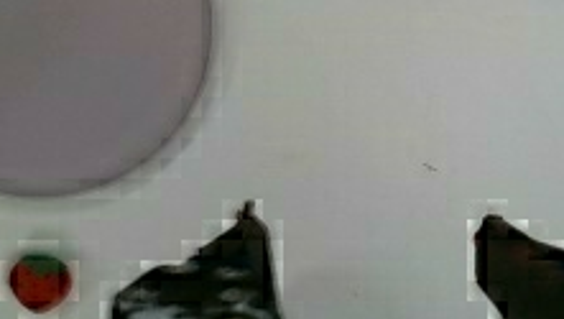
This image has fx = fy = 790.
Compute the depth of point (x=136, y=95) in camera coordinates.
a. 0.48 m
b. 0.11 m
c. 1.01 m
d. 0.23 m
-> a.
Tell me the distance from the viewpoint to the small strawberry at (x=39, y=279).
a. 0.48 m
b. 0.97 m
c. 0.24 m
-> a.
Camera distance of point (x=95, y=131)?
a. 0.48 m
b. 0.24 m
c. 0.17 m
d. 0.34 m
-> a.
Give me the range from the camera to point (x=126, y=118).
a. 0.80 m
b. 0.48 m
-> b.
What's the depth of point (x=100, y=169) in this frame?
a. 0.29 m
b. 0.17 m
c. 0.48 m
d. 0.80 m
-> c.
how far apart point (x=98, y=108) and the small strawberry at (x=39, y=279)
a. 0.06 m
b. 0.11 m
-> b.
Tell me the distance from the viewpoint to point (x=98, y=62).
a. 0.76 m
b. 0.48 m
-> b.
